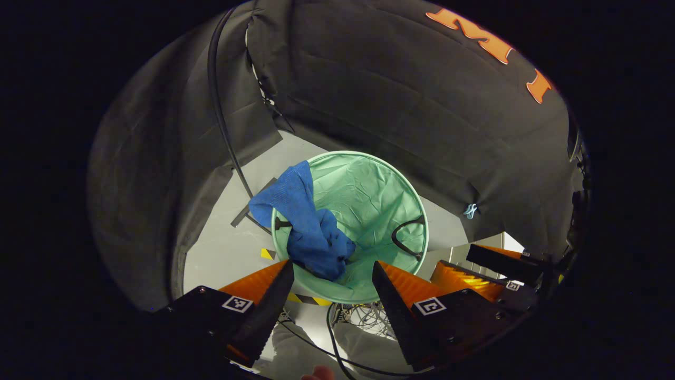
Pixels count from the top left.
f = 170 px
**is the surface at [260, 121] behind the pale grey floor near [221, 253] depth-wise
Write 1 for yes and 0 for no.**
1

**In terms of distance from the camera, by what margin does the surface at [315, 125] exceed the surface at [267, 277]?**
26.4 inches.

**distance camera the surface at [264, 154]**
29.6 inches.

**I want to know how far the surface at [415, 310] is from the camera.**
2.5 inches.

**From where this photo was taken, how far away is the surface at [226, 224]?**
24.1 inches.

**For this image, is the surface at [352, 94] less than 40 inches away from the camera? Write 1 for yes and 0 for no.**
1

